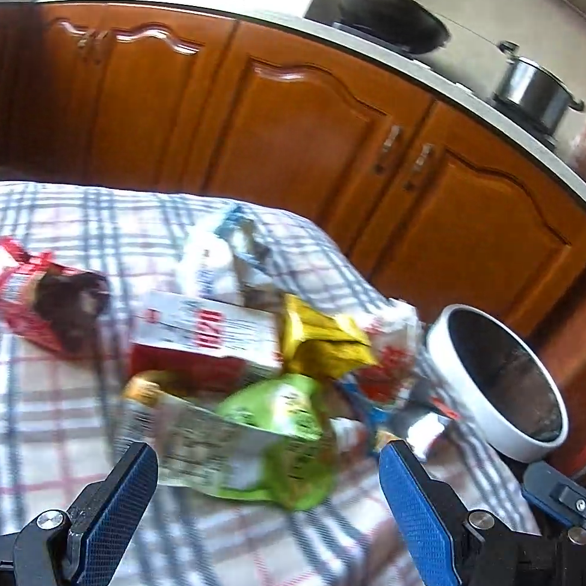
Which side of the yellow packet at column 325, row 339 needs a block so the white-blue wrapper at column 217, row 255 can't slide sideways into it, right or left, from the camera's view?
A. right
B. left
B
If a sideways scanning beam hits the yellow packet at column 325, row 339 after the white-blue wrapper at column 217, row 255, is it travelling toward the left or right?
A. left
B. right
B
The red wrapper at column 33, row 291 lands on which side, left or right, if the image is flipped top-to-bottom?
A. left
B. right
A
Which vertical line of a 3x3 composition grid lies farther from the red wrapper at column 33, row 291: right or left?
A. right
B. left
A
Looking at a transparency of this image from its reverse side, is the red-and-white carton at column 205, row 339 to the left or right?
A. left
B. right
B
If this photo were printed on thin paper and viewed from the back against a light, which side would the white-red-blue bag at column 385, row 363 be on, right or left?
A. right
B. left
B
